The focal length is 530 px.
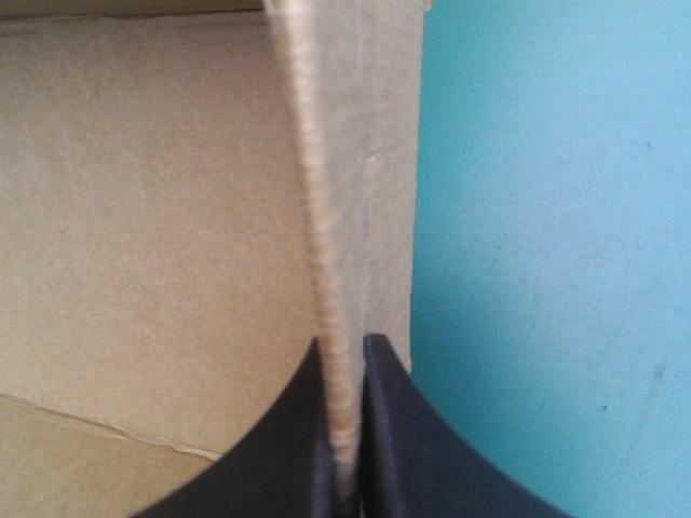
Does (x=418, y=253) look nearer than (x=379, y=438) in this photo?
No

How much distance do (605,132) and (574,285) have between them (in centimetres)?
10.7

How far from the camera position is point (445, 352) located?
0.365 metres

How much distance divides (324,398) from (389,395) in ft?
0.036

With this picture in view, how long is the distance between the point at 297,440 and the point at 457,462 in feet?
0.074

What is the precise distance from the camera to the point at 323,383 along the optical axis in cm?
9.4

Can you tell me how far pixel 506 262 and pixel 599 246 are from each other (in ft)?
0.192

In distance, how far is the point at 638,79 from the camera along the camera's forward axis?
1.201ft

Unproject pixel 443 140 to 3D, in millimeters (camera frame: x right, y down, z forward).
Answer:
(74, -70, 402)

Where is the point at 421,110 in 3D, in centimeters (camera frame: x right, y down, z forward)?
(6.0, -9.6, 41.3)

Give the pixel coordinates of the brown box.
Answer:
(151,194)

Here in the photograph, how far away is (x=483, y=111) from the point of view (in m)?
0.397

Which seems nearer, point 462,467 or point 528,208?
point 462,467

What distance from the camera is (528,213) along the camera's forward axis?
0.370 meters

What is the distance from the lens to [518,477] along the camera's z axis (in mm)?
334

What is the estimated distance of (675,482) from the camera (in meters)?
0.307

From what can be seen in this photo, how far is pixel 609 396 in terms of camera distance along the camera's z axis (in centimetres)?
32.8

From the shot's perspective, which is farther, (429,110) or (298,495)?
(429,110)
